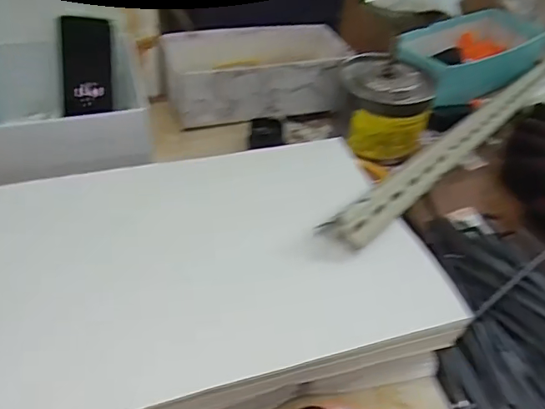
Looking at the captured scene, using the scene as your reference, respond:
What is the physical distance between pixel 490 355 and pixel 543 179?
306mm

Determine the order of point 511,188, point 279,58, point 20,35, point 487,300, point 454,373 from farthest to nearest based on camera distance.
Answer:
1. point 279,58
2. point 511,188
3. point 20,35
4. point 487,300
5. point 454,373

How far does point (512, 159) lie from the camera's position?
2.435 feet

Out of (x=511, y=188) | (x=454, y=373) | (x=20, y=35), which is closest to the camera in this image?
(x=454, y=373)

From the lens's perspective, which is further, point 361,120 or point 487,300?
point 361,120

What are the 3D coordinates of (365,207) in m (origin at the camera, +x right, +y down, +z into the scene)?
(0.088, 0.003, 0.475)

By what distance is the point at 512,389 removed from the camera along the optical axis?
1.580ft

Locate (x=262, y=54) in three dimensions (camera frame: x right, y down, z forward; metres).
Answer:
(-0.016, -0.237, 0.787)

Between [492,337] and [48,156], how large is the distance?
21.97 inches

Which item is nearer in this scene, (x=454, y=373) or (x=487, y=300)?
(x=454, y=373)

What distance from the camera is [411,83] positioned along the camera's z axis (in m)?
0.700

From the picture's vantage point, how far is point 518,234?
25.19 inches

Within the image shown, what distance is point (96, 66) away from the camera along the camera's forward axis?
2.180ft

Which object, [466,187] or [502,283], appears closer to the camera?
[502,283]

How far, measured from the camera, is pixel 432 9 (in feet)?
1.896

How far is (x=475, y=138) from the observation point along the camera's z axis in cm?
66.6

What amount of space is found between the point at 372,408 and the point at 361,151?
1.205 ft

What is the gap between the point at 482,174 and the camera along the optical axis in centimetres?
74.9

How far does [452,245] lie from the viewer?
2.017 ft

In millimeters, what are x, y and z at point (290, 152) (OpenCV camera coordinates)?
(20, -60, 573)

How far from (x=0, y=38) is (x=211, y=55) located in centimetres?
28.3

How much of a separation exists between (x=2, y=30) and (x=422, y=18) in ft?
1.728

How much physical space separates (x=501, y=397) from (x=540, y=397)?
0.044 meters
